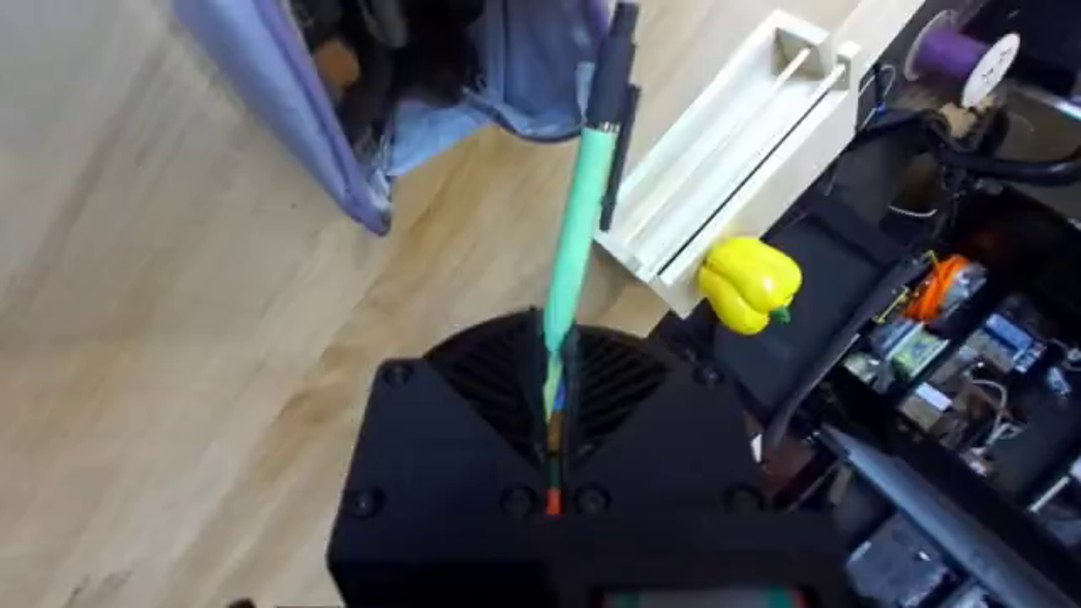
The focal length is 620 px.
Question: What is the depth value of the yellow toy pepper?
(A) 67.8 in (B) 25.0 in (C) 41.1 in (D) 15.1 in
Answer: (D) 15.1 in

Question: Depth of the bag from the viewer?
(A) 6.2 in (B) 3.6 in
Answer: (A) 6.2 in

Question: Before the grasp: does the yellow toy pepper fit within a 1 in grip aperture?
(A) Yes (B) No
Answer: (B) No

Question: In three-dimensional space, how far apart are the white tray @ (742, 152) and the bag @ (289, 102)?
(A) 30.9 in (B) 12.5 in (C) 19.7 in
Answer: (B) 12.5 in

